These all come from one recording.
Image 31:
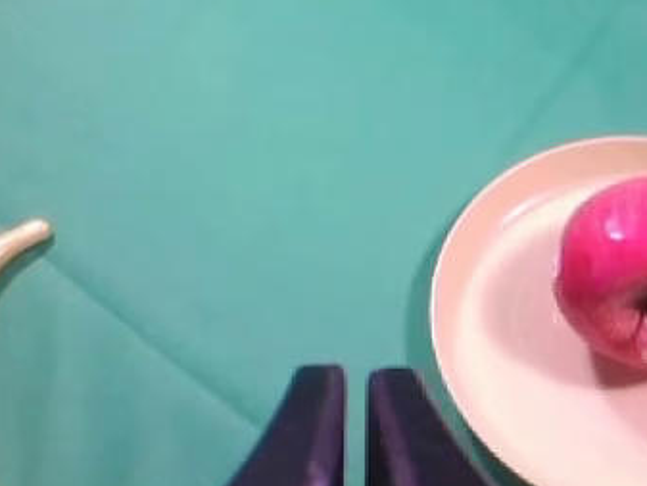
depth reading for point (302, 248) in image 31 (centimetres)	48.7
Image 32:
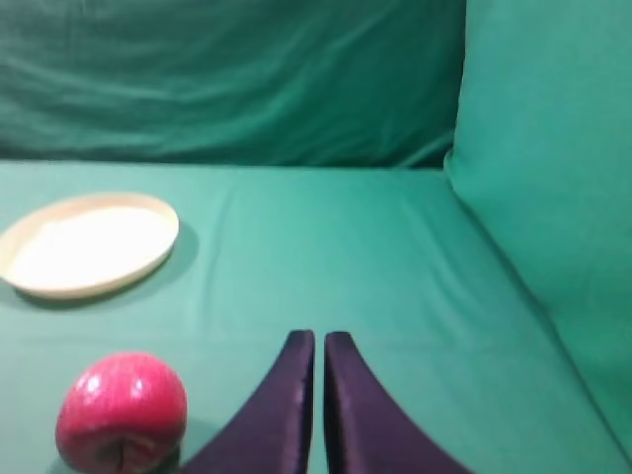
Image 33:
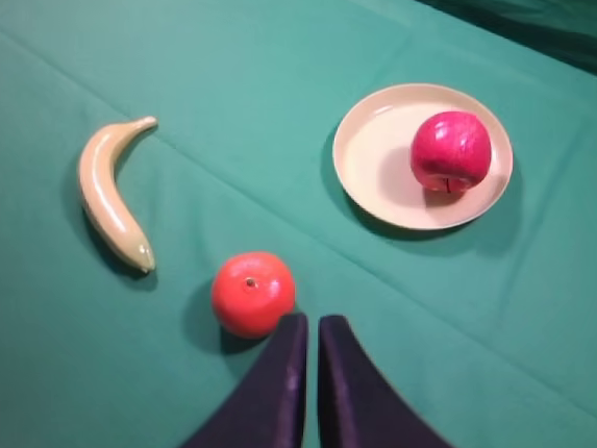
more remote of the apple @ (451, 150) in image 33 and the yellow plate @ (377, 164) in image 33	yellow plate
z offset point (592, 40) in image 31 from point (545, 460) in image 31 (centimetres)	11.4
